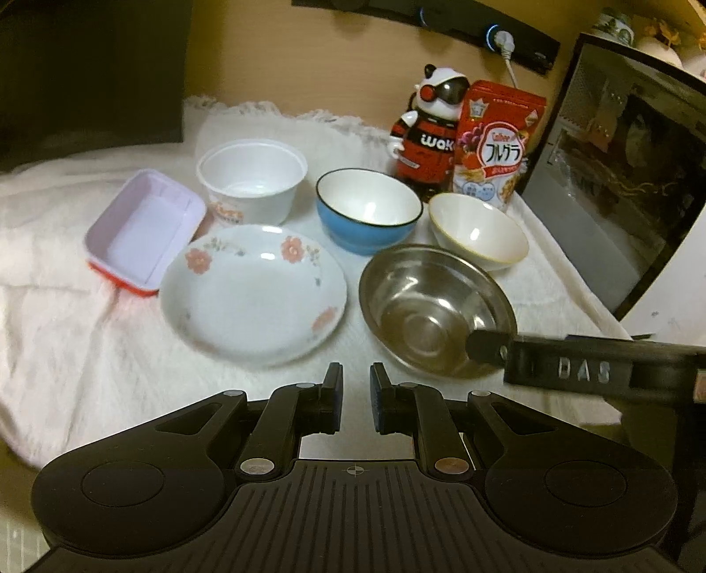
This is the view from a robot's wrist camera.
What's the depth to the point at (x=171, y=140), in centimetres? No need to be exact.
About 41 centimeters.
Quick one: depth of the point at (x=132, y=273), in centimetres? No need to be exact.
About 32 centimeters.
What's the camera's distance to the point at (x=115, y=98), in centimetres? No need to be exact.
About 33 centimeters.
